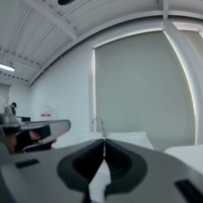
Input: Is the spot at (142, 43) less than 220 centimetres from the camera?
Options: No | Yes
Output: Yes
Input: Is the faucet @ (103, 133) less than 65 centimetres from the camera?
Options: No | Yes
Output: No
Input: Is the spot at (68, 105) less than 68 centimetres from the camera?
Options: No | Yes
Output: No
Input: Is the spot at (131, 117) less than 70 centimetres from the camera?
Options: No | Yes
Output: No
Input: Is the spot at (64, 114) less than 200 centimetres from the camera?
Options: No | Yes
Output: Yes
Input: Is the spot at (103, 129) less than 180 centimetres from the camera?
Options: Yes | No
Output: Yes
